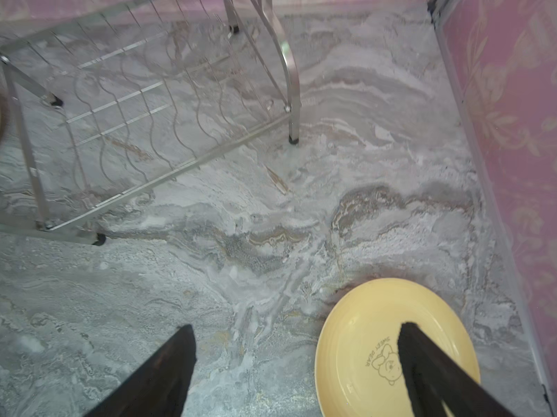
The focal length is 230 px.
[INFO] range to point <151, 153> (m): 0.378
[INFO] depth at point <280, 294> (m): 0.325
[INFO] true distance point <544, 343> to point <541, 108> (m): 0.325
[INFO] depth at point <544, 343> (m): 0.324
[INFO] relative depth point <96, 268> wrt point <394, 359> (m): 0.045
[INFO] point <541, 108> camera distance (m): 0.302
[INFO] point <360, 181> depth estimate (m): 0.356
